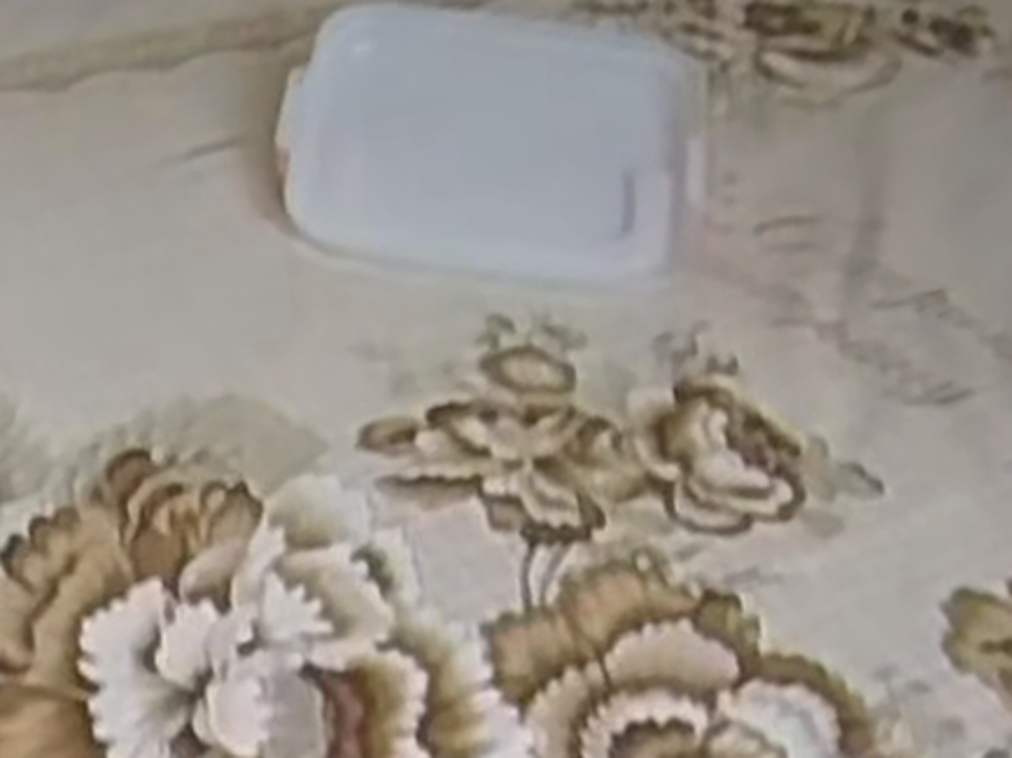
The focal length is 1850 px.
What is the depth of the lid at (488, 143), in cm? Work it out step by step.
Endpoints: (276, 119), (705, 176)
True size ≈ 29.4 cm
Apparent size = √((705 - 276)² + (176 - 119)²) = 433 px
Distance from the camera = focal length · true size / apparent size = 1850 · 29.4 / 433 = 125.6 cm
